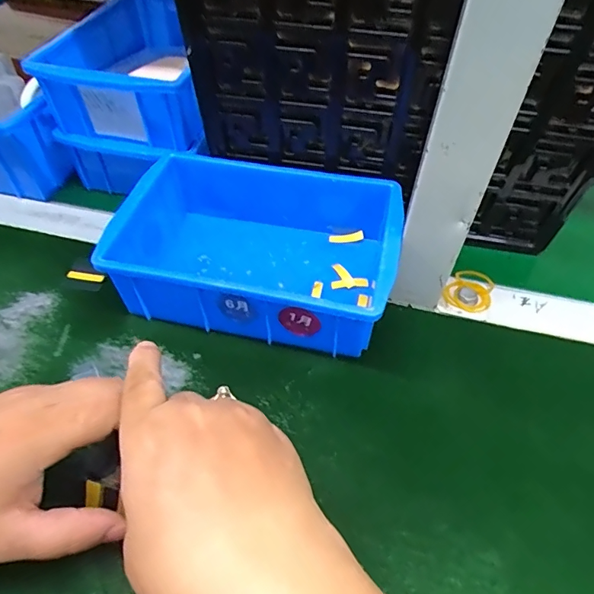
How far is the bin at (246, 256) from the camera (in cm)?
35.6
